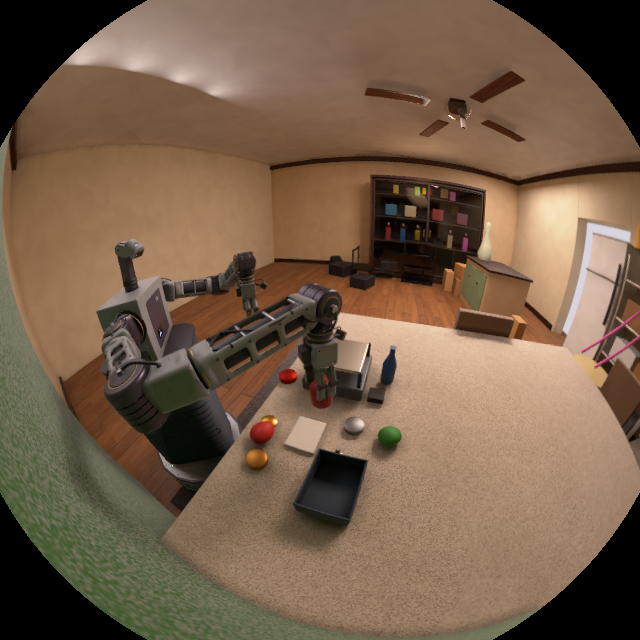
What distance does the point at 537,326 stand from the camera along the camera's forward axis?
266.2cm

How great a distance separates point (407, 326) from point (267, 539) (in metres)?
1.271

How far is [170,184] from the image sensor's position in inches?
107.11

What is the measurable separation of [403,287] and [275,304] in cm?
434.8

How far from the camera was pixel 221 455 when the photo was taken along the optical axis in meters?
0.964

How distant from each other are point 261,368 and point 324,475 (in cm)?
169.0

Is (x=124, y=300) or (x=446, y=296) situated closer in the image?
(x=124, y=300)

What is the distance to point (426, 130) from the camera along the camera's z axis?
2.148m

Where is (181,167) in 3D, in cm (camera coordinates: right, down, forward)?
(-256.7, -282.6, 278.8)

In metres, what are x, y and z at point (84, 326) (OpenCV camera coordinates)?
(-3.324, 0.092, 1.798)

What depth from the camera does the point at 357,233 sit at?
5519mm

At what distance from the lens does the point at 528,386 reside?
2.301 ft

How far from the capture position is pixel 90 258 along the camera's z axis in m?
1.751

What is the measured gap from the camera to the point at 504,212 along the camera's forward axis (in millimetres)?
3764

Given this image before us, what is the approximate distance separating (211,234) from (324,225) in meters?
3.070

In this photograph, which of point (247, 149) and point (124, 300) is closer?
point (124, 300)

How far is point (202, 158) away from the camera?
314.2 cm

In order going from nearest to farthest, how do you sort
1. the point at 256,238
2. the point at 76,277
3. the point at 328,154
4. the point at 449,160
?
the point at 76,277 < the point at 449,160 < the point at 328,154 < the point at 256,238

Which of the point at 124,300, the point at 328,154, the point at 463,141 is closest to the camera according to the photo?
the point at 124,300

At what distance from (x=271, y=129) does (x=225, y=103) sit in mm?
1313

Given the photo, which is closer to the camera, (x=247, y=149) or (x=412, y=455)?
(x=412, y=455)

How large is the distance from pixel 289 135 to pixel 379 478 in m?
4.799

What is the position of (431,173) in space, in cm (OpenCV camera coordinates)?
(278.6, -366.0, 412.2)
